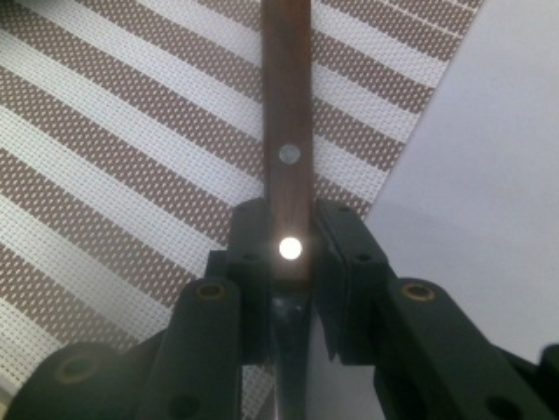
Query: Guess how far the wooden-handled knife seen at <287, 130> is from the lens.
[A] 66 millimeters
[B] 93 millimeters
[C] 132 millimeters
[D] 188 millimeters
Result: B
Query: What's the camera's distance to the spot at pixel <227, 77>?
[A] 180 millimeters
[B] 265 millimeters
[C] 83 millimeters
[D] 122 millimeters
Result: D
Query: Is the spot at pixel <385, 172> less than 200 millimeters from the camera?
[A] No
[B] Yes
Result: B
Query: What is the distance between the camera and the spot at pixel <95, 135>?
[A] 14 millimeters
[B] 115 millimeters
[C] 57 millimeters
[D] 28 millimeters
Result: B
Query: Estimate the camera's range to the spot at pixel <48, 247>.
[A] 105 millimeters
[B] 167 millimeters
[C] 266 millimeters
Result: A
Query: How far away from the viewer does the spot at pixel <325, 102> sit?
[A] 201 millimeters
[B] 121 millimeters
[C] 333 millimeters
Result: B
